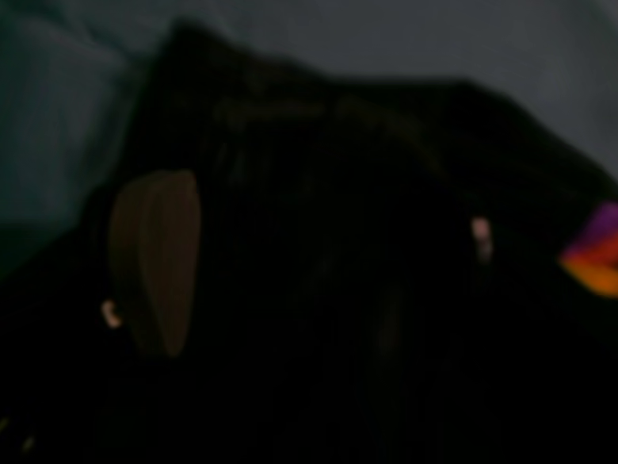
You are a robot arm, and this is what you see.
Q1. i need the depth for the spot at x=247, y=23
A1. ~198 millimetres

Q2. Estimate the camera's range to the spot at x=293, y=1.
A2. ~196 millimetres

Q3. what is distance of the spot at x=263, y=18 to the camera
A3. ~197 millimetres

